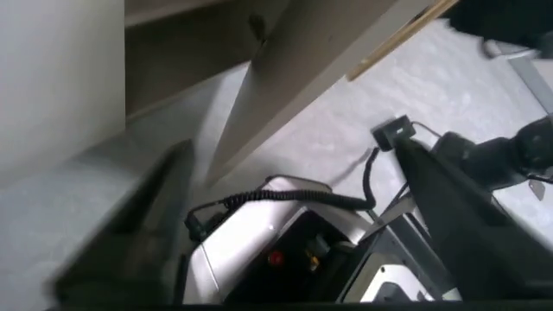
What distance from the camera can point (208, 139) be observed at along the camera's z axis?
78.1 cm

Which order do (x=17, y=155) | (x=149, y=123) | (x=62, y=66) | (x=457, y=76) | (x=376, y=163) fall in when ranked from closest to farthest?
(x=62, y=66)
(x=17, y=155)
(x=149, y=123)
(x=376, y=163)
(x=457, y=76)

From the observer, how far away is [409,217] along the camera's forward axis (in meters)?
0.42

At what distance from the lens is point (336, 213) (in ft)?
2.04

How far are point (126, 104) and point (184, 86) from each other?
0.13 meters

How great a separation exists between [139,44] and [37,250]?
47.0cm

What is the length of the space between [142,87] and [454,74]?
1734mm

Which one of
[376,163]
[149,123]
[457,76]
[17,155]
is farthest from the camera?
[457,76]

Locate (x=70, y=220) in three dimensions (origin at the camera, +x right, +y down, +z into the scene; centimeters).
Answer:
(-43.0, 12.8, 58.1)

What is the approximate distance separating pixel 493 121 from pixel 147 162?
79.35 inches

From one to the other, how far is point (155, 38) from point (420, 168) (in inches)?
26.79

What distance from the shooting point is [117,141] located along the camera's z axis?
2.189 feet

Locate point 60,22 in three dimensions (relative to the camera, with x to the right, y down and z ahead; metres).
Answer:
(-0.207, -0.133, 0.265)

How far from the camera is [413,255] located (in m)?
0.43

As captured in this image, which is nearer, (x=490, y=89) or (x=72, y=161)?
(x=72, y=161)

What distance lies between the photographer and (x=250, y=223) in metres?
0.51

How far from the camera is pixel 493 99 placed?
1.82m

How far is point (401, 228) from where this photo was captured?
1.401 feet

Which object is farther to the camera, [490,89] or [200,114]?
[490,89]

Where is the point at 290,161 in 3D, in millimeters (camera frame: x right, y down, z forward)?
(49, 7, 889)

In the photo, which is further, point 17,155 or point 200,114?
point 200,114

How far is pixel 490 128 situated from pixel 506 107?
339 millimetres

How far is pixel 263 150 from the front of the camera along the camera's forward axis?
2.804ft
